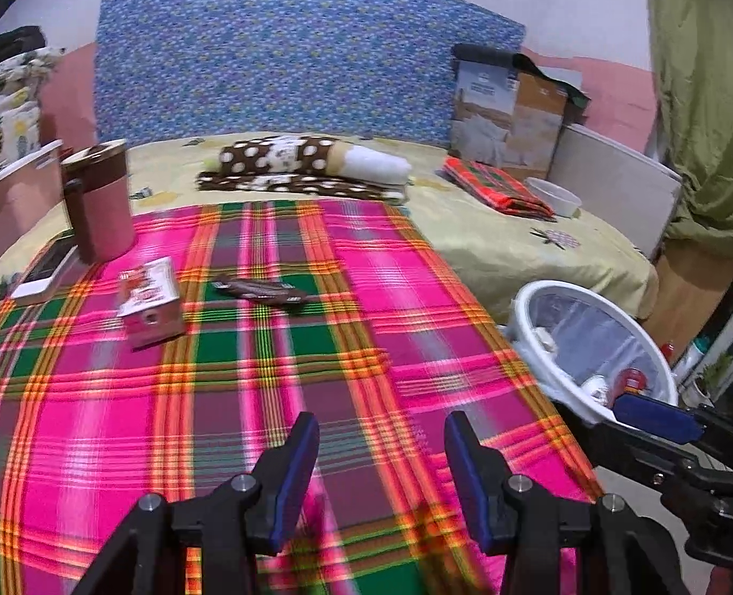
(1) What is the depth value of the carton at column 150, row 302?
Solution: 8.3 inches
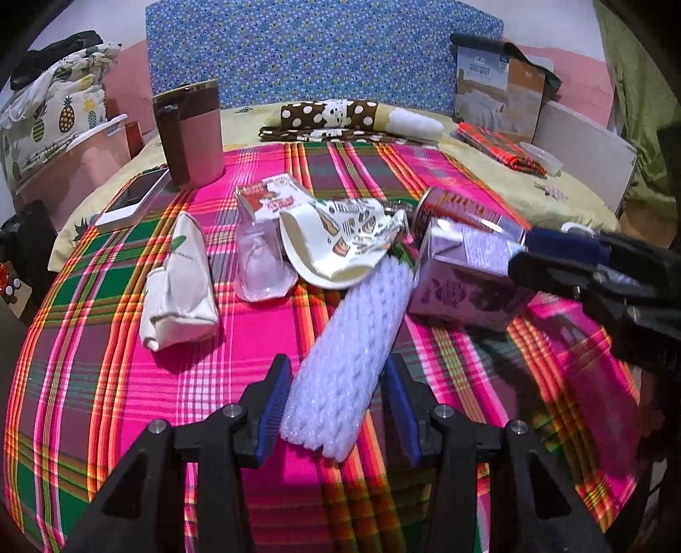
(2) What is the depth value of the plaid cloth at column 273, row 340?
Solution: 5.7 inches
